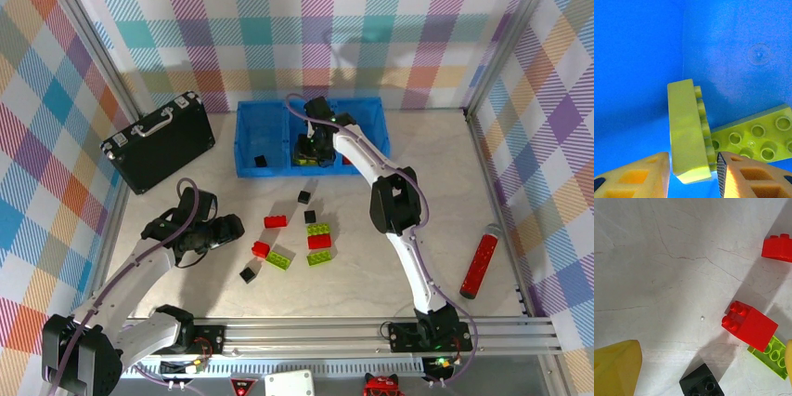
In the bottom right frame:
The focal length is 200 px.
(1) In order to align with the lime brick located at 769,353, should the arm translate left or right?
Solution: right
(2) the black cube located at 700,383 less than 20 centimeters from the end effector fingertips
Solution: yes
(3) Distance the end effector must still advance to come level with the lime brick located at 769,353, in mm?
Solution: 92
